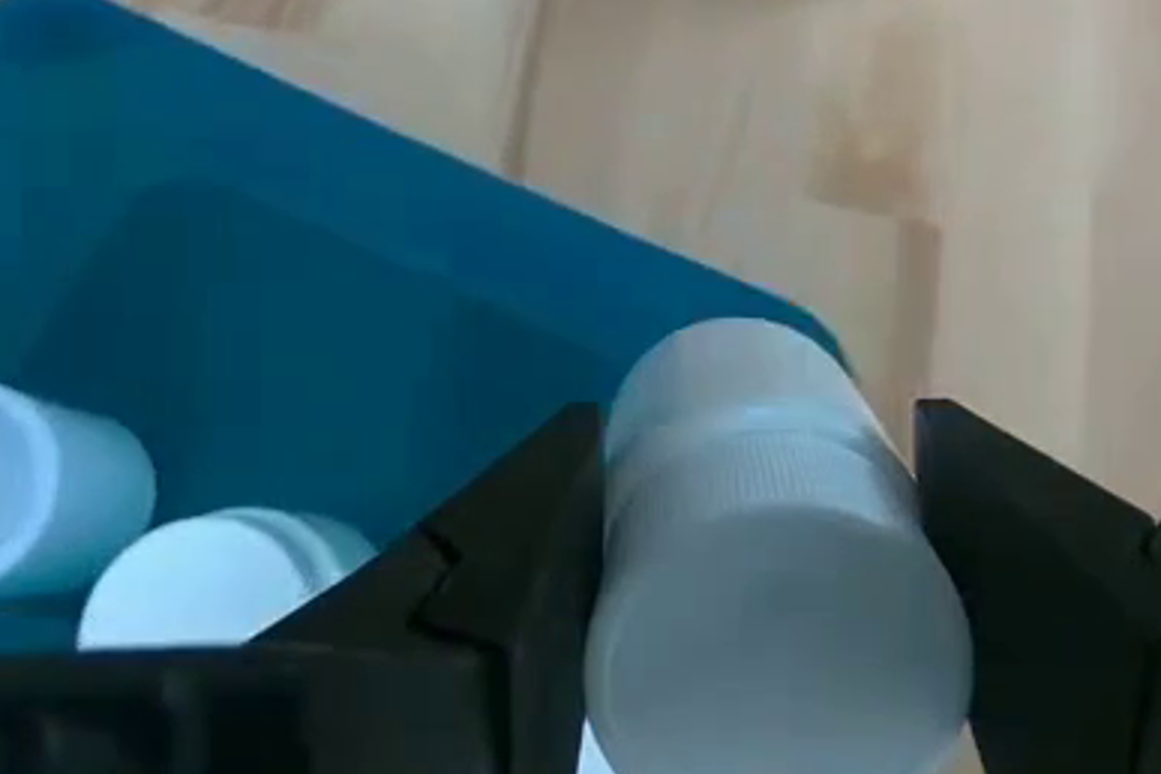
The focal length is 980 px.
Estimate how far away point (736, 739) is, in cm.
8.4
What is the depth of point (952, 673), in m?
0.084
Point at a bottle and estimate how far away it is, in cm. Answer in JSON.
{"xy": [769, 595], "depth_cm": 8.2}
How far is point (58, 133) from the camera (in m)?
0.239
